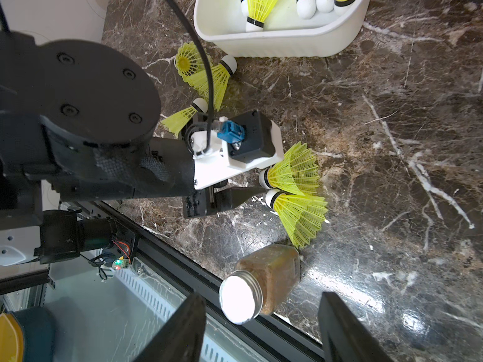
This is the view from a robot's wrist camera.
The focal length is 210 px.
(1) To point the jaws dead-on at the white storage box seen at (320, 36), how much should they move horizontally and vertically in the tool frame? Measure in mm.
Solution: Go 61 mm right and 122 mm up.
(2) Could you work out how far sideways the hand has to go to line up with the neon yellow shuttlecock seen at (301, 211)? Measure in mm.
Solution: 47 mm right, approximately.
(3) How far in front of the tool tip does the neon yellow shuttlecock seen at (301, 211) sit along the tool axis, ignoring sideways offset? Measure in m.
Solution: Something like 0.154 m.
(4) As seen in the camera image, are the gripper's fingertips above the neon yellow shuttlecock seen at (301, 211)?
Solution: No.
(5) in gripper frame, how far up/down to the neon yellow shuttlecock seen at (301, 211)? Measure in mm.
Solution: Go 54 mm down.
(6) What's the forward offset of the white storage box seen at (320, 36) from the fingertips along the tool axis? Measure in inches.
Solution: 8.3 in.
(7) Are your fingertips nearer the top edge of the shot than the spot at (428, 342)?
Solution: Yes.
